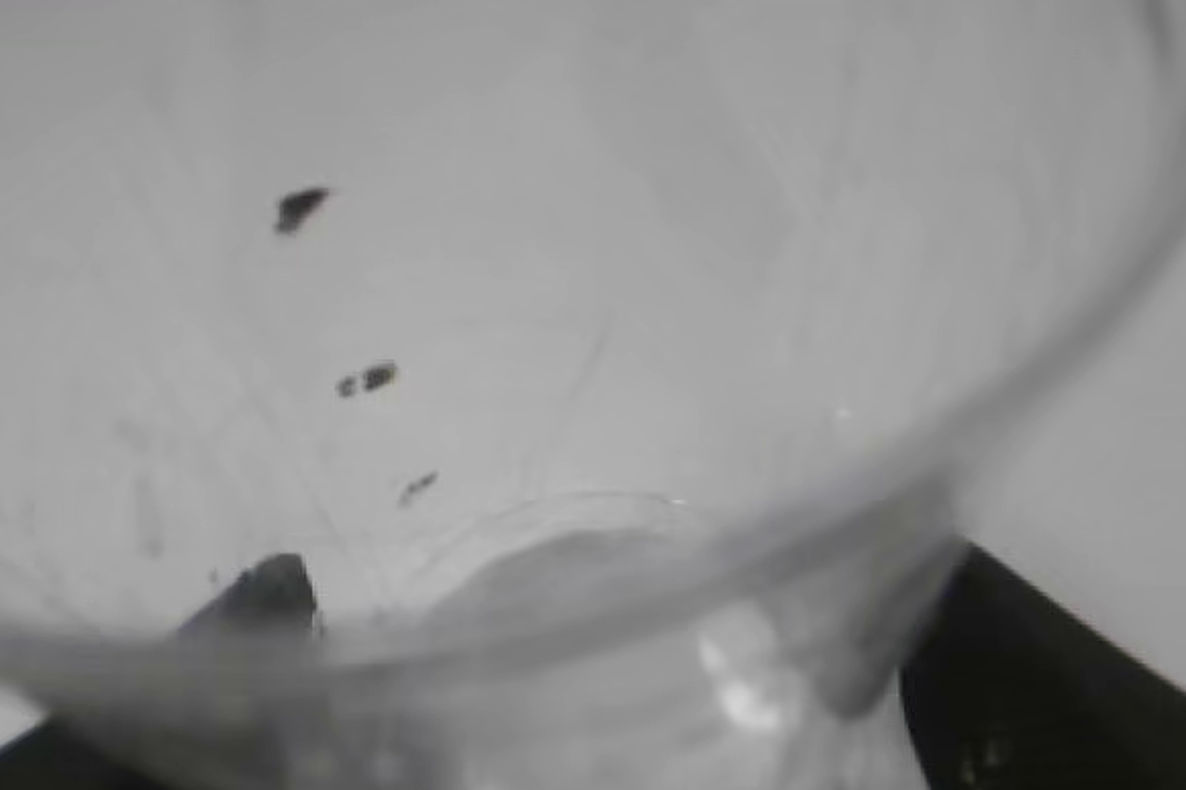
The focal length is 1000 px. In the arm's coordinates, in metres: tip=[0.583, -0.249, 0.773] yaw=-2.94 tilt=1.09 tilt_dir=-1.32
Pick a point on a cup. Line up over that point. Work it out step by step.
Cup: pixel (582, 384)
Spot straight below the gripper: (619, 651)
Error right in the picture ~ -0.006 m
Error up in the picture ~ 0.043 m
Picture right, in the arm's axes = (cos(yaw), sin(yaw)) = (cos(-2.94), sin(-2.94)) = (-0.980, -0.200)
Picture up, in the arm's axes = (-sin(yaw), cos(yaw)) = (0.200, -0.980)
Move = error right * picture right + error up * picture up = -0.006 * (-0.980, -0.200) + 0.043 * (0.200, -0.980) = (0.014, -0.041) m
New position = tip + move = (0.583, -0.249) + (0.014, -0.041) = (0.597, -0.290) m
Length of the move = sqrt(0.014**2 + (-0.041)**2) = 0.043 m
Lined up before the move (within 0.02 m)? 0.043 >= 0.02, so no
